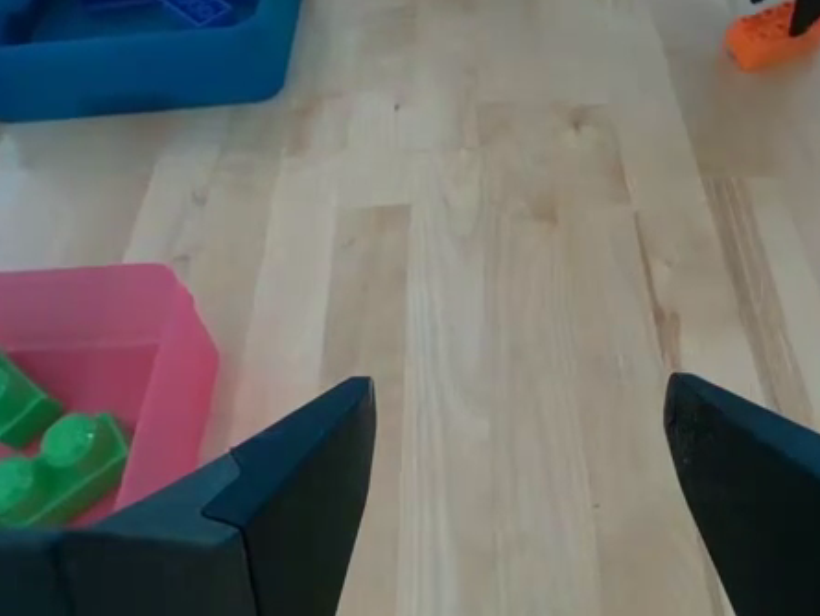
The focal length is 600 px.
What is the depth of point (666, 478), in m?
0.290
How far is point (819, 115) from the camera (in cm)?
40.2
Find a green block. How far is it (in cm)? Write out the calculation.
Position in the image: (37, 489)
Opposite edges: (40, 455), (80, 512)
Apparent size = √((80 − 40)² + (512 − 455)²) = 70 px
Real size ≈ 3.5 cm
Distance = focal length × real size ÷ apparent size = 600 × 3.5 ÷ 70 = 30.0 cm
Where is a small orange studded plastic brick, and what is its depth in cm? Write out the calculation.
Position in the image: (761, 45)
Opposite edges: (769, 9), (786, 58)
Apparent size = √((786 − 769)² + (58 − 9)²) = 52 px
Real size ≈ 3.7 cm
Distance = focal length × real size ÷ apparent size = 600 × 3.7 ÷ 52 = 42.7 cm
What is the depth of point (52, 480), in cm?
28.9
